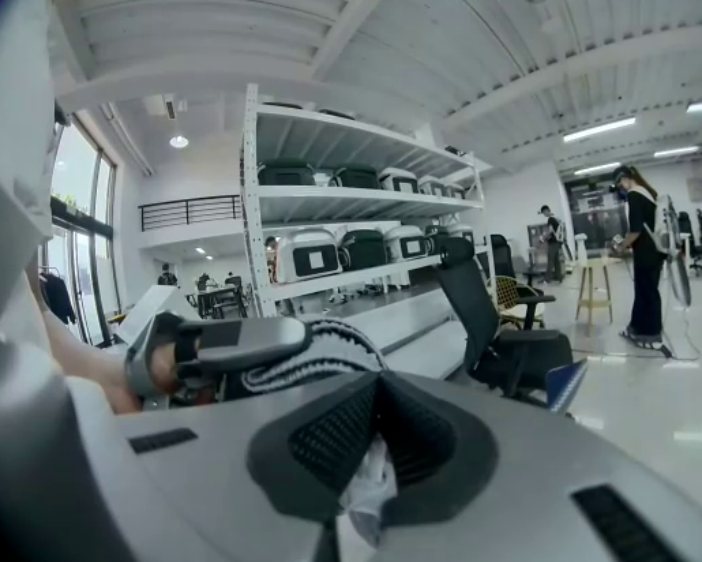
Query: please estimate depth for the surface at x=192, y=210
(Unit: m) A rough figure will do. Use a full sentence.
Result: From where the picture was taken, the surface at x=192, y=210 is about 5.3 m away.
Query: How far does the camera sit from the surface at x=262, y=198 in m? A rough figure will do. Use a full sentence.
Result: The camera sees the surface at x=262, y=198 at a depth of 0.8 m.
Query: Give me the depth of the surface at x=345, y=78. (Unit: m) A rough figure will do. Use a full sentence.
Result: The distance between the lens and the surface at x=345, y=78 is 1.5 m.
Query: Compared with the surface at x=543, y=373, is the surface at x=340, y=292 farther from the camera?
Result: Yes.
Query: How much distance separates the camera from the surface at x=439, y=157 in m? A rough figure will do. Use a full sentence.
Result: In this image, the depth of the surface at x=439, y=157 is roughly 1.5 m.
